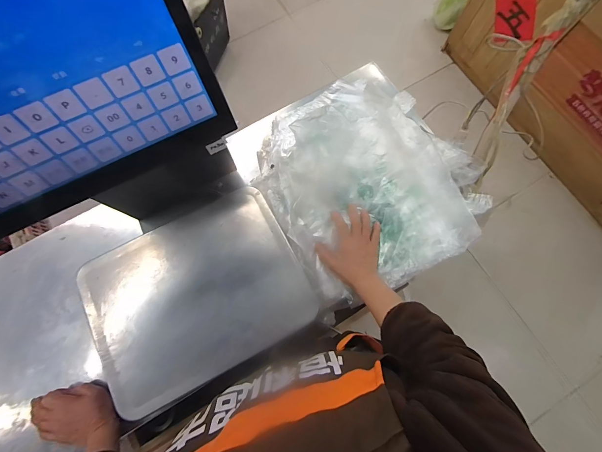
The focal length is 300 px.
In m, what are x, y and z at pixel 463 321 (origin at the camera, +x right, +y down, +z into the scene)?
(0.914, 0.538, 1.683)

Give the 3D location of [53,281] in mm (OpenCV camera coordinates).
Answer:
(-545, 121, 652)

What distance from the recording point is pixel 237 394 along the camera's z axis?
378mm

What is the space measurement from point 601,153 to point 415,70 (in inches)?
43.93

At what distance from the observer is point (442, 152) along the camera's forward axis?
67.8cm

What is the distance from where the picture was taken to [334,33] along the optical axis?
2044 millimetres

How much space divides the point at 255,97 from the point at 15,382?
2111 mm

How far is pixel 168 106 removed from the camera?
0.928ft

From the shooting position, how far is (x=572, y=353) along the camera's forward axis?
1450 millimetres

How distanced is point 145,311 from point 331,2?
223.8cm

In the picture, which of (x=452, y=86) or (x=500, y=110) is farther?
(x=452, y=86)

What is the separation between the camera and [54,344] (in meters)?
0.605

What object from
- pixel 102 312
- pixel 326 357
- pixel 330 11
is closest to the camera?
pixel 326 357

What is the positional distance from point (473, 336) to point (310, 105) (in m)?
1.595

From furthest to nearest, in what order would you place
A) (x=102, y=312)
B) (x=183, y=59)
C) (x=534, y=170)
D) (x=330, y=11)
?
(x=330, y=11) > (x=534, y=170) > (x=102, y=312) > (x=183, y=59)

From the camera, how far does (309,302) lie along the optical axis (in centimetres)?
54.5

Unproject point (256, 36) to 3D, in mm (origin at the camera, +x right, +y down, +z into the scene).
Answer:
(-317, -1352, 2090)

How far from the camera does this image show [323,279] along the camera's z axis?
0.615 metres

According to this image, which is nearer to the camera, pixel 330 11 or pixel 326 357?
pixel 326 357

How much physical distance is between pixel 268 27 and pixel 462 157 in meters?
1.989

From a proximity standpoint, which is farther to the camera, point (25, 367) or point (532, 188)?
point (532, 188)

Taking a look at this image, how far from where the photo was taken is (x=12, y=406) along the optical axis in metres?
0.588

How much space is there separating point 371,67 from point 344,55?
1.547 meters
